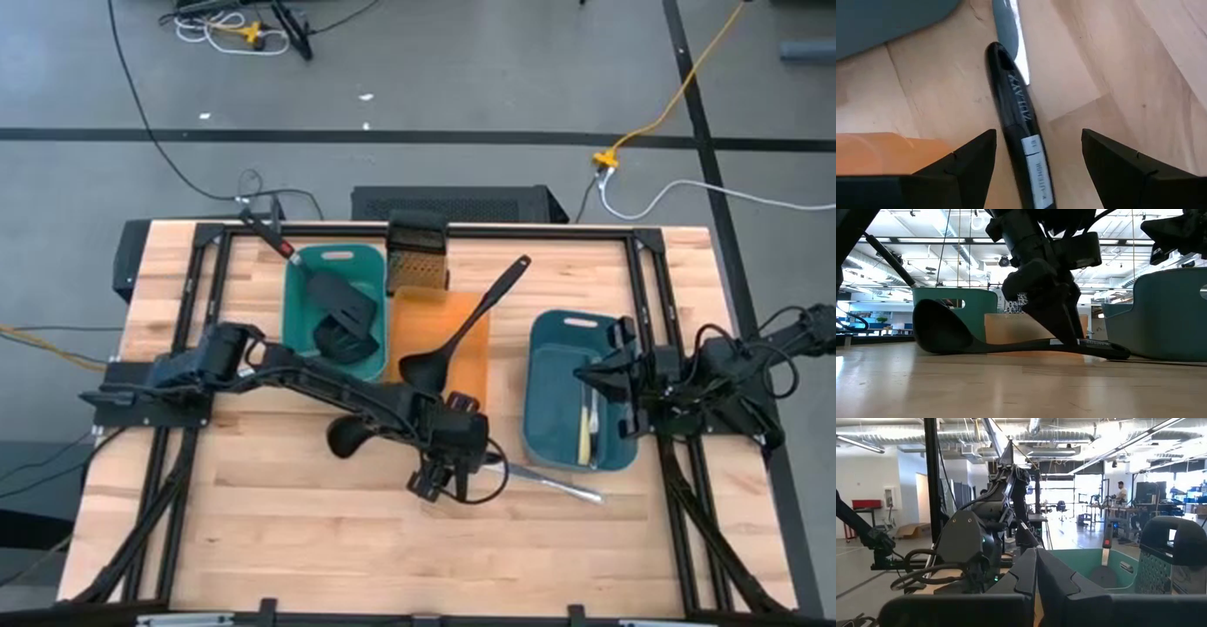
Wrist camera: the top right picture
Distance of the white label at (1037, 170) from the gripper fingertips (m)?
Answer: approx 0.018 metres
